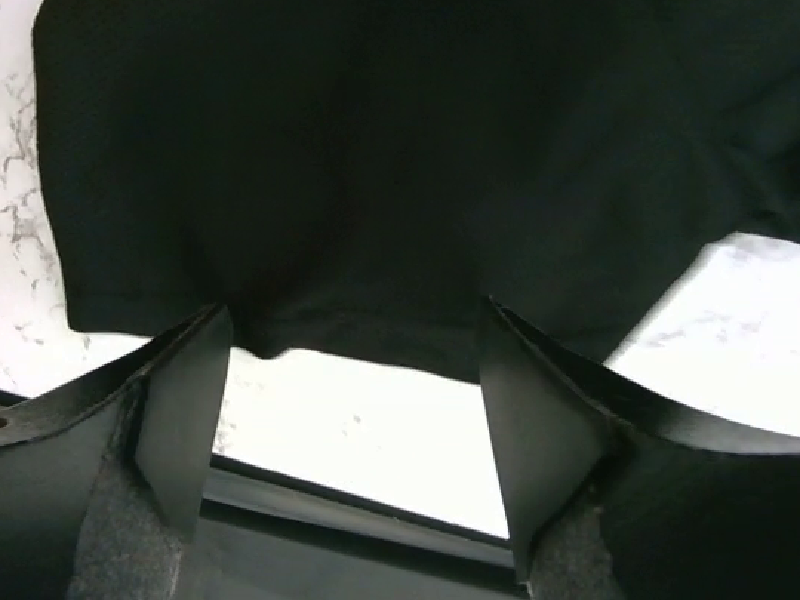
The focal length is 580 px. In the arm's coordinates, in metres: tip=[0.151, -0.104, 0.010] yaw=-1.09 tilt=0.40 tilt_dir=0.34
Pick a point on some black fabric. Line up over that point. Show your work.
Black fabric: at (341, 114)
Where the gripper would land: (347, 306)
Offset right in the picture ≈ -0.001 m
Offset up in the picture ≈ 0.051 m
Picture right, in the arm's axes = (cos(yaw), sin(yaw)) = (cos(-1.09), sin(-1.09)) = (0.462, -0.887)
Picture up, in the arm's axes = (-sin(yaw), cos(yaw)) = (0.887, 0.462)
Move = offset right × picture right + offset up × picture up = -0.001 × (0.462, -0.887) + 0.051 × (0.887, 0.462) = (0.045, 0.024) m
Goal = tip + move = (0.151, -0.104) + (0.045, 0.024) = (0.196, -0.080) m
Length of the move = √(0.045² + 0.024²) = 0.051 m
Lined up before moving (within 0.02 m)? 0.051 ≥ 0.02, so no
